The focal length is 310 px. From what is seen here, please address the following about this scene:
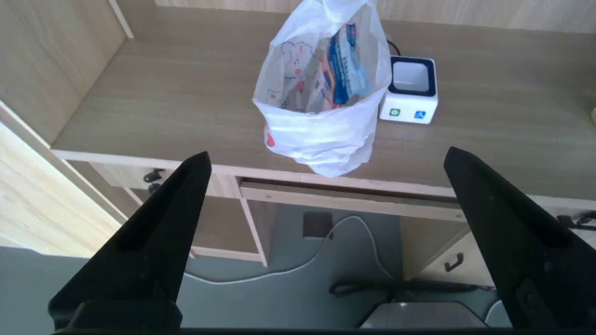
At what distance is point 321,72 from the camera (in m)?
0.49

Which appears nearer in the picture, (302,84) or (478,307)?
(302,84)

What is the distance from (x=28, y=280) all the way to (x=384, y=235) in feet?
4.41

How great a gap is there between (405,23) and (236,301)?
0.98 metres

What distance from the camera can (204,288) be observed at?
1082mm

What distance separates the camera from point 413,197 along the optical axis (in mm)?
601

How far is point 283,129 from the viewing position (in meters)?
0.42

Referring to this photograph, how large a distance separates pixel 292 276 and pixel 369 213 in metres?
0.38

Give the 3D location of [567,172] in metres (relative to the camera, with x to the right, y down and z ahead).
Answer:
(0.453, -0.003, 0.511)

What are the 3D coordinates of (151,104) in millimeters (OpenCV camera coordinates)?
(-274, -131, 581)

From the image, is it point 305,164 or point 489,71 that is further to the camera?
point 489,71

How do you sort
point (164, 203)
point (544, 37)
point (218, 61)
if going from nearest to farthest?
1. point (164, 203)
2. point (218, 61)
3. point (544, 37)

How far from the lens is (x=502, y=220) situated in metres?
0.10

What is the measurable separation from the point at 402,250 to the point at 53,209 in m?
1.05

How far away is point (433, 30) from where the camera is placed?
0.72 m

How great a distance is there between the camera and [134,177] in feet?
1.95

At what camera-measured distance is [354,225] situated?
118.8 cm

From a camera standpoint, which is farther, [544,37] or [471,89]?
[544,37]

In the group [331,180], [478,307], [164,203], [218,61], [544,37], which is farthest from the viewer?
[478,307]

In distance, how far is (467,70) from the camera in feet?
2.12

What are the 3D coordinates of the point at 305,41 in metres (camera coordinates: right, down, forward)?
(0.018, -0.261, 0.605)

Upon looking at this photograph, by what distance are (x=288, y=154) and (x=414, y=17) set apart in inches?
20.19

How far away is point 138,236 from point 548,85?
2.635 ft
